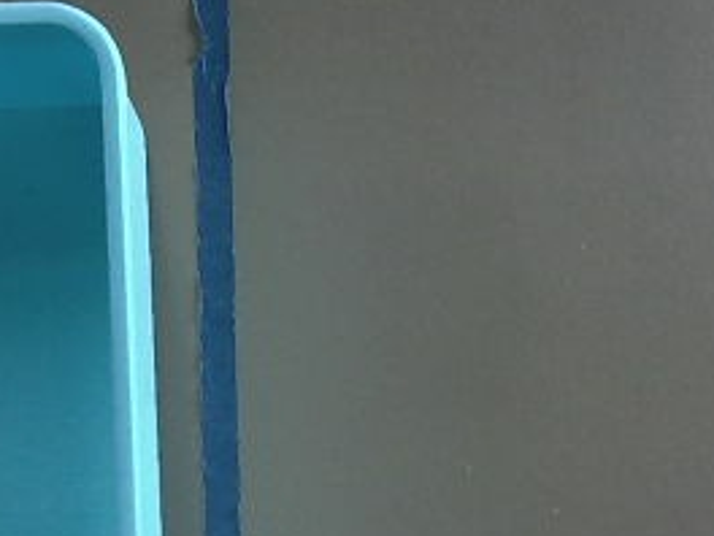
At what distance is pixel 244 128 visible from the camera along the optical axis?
34.2 centimetres

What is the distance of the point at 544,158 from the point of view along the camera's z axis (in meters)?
0.345

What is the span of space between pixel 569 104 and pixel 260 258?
3.76 inches

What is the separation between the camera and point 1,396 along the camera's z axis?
1.121 feet

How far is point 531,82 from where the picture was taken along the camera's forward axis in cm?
34.4

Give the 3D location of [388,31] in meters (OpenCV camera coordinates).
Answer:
(0.009, -0.065, 0.342)

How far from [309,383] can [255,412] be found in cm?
1.7

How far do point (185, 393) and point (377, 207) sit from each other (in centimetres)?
7.3

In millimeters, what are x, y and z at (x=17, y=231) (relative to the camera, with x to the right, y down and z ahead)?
(-92, -10, 340)

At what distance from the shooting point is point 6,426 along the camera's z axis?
1.122 feet

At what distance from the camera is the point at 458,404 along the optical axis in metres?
0.348

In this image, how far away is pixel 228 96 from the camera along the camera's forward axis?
0.341m

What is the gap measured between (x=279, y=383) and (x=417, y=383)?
0.038 meters

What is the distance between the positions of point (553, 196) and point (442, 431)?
0.072 m

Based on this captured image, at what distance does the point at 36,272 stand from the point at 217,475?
0.244 ft

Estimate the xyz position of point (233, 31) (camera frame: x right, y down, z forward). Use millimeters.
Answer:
(-34, -65, 340)

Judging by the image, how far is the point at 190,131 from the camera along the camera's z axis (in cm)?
34.2

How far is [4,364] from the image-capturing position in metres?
0.341
